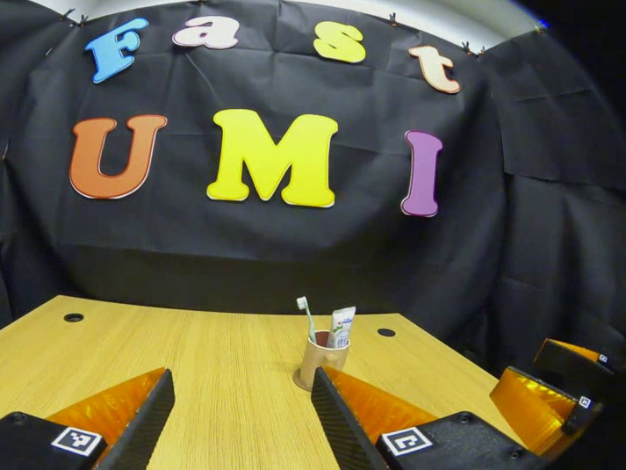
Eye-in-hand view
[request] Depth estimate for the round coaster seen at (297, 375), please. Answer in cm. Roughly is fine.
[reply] 40
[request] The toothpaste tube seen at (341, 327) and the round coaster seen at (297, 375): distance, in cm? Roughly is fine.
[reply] 13
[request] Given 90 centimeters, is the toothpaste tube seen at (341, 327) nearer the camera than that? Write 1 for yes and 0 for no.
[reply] 1
